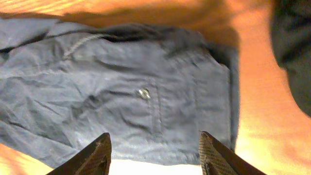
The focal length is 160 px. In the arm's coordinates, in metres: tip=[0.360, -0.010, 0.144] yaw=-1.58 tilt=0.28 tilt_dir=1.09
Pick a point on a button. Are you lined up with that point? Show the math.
Button: at (144, 93)
Going straight down, the gripper lands at: (178, 83)
Error right in the picture: about -0.053 m
Error up in the picture: about -0.020 m
Picture right, in the arm's axes = (cos(yaw), sin(yaw)) = (cos(-1.58), sin(-1.58)) = (-0.009, -1.000)
Picture up, in the arm's axes = (-sin(yaw), cos(yaw)) = (1.000, -0.009)
Move = error right * picture right + error up * picture up = -0.053 * (-0.009, -1.000) + (-0.020) * (1.000, -0.009) = (-0.020, 0.053) m
New position = tip + move = (0.360, -0.010) + (-0.020, 0.053) = (0.340, 0.043) m
Distance to move = sqrt((-0.020)^2 + 0.053^2) = 0.057 m
Lined up (within 0.02 m)? 0.057 >= 0.02, so no
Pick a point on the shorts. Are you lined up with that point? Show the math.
Shorts: at (121, 87)
Going straight down, the gripper lands at: (178, 83)
Error right in the picture: about -0.091 m
Error up in the picture: about -0.015 m
Picture right, in the arm's axes = (cos(yaw), sin(yaw)) = (cos(-1.58), sin(-1.58)) = (-0.009, -1.000)
Picture up, in the arm's axes = (-sin(yaw), cos(yaw)) = (1.000, -0.009)
Move = error right * picture right + error up * picture up = -0.091 * (-0.009, -1.000) + (-0.015) * (1.000, -0.009) = (-0.014, 0.091) m
New position = tip + move = (0.360, -0.010) + (-0.014, 0.091) = (0.346, 0.081) m
Distance to move = sqrt((-0.014)^2 + 0.091^2) = 0.092 m
Lined up (within 0.02 m)? 0.092 >= 0.02, so no
